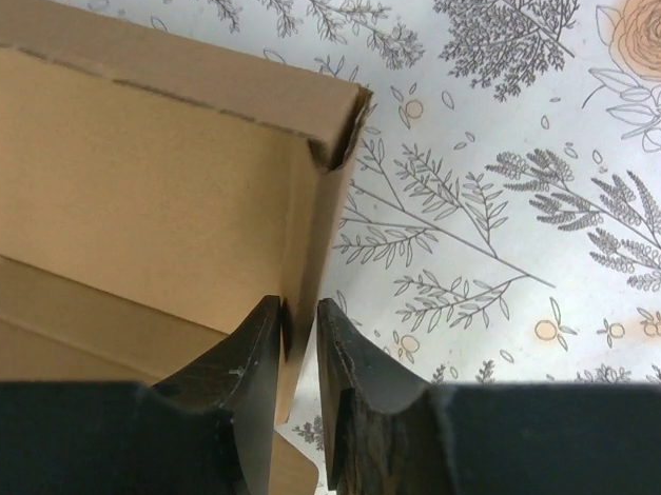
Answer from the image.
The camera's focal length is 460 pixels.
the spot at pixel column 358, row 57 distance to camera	19.5 centimeters
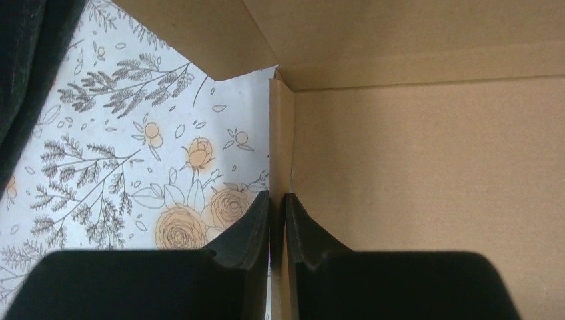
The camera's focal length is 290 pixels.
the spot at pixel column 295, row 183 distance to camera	15.8 centimeters
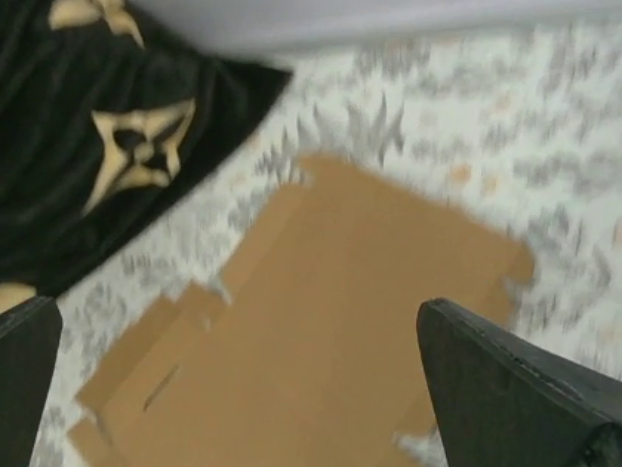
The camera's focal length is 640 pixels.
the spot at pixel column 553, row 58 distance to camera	52.6 centimeters
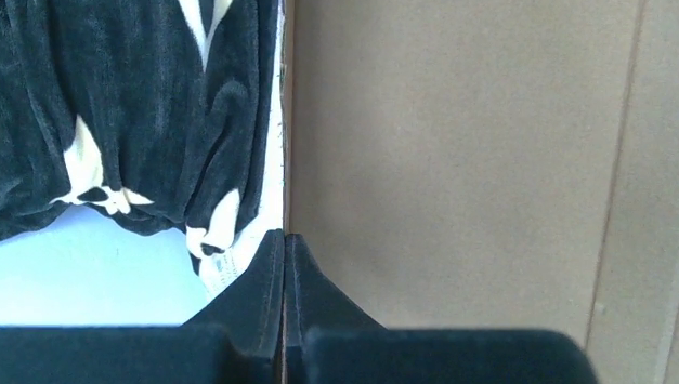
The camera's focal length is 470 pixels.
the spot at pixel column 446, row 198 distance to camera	21.2 centimeters
